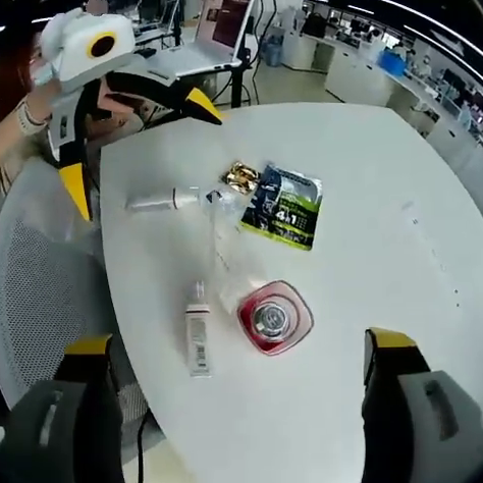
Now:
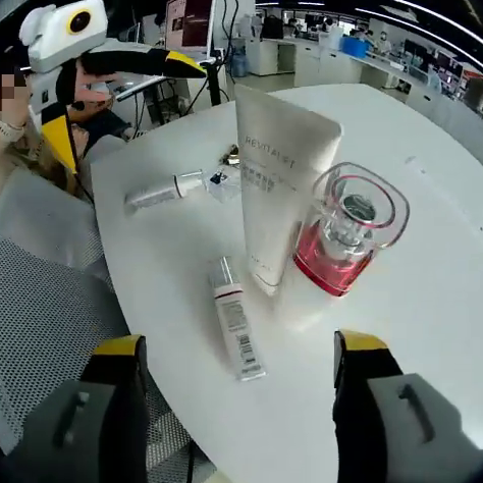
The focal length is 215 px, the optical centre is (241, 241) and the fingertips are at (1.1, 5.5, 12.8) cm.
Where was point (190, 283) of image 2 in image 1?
[170, 291]
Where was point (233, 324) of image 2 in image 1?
[196, 335]
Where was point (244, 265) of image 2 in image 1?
[215, 287]
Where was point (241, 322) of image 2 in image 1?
[202, 336]
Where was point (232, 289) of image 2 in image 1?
[201, 309]
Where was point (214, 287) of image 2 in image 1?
[188, 302]
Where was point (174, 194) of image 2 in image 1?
[171, 206]
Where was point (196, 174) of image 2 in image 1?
[194, 189]
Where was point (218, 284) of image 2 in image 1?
[191, 301]
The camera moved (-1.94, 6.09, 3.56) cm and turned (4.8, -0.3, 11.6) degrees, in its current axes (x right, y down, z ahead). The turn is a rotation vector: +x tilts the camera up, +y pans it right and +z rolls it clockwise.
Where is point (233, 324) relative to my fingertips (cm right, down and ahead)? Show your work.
Match in image 1: (196, 335)
Lens distortion: too large to triangulate
Depth by eye: about 17.7 cm
Right of the camera: about -0.7 cm
Down from the camera: about 7.3 cm
From the fingertips = (right, down, depth) - fingertips = (-0.7, 7.3, 17.7) - (1.1, 5.5, 12.8) = (-1.8, 1.8, 4.9) cm
Would the fingertips close on that exact spot? no
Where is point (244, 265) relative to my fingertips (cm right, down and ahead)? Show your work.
Match in image 1: (215, 287)
Lens distortion: small
Without the rotation = (215, 287) rotated by (-4.8, 0.3, -11.6) degrees = (227, 310)
Parallax in y = 310 - 265 = 45 px
Pixels from centre = 310 - 241 = 69 px
Depth = (focal length * move down - pixels from centre * move ahead) / parallax = (215 * 6.09 - 69 * 3.56) / 45 = (1309.35 - 245.64) / 45 = 1063.71 / 45 = 23.6 cm
Right of the camera = (x - centre x) * depth / focal length = (244 - 241) * 23.6 / 215 = 0.3 cm
Down from the camera = (y - centre y) * depth / focal length = (265 - 241) * 23.6 / 215 = 2.6 cm
From the fingertips = (right, down, depth) - fingertips = (0.3, 2.6, 23.6) - (1.1, 5.5, 12.8) = (-0.8, -2.9, 10.8) cm
Would the fingertips close on that exact spot? no
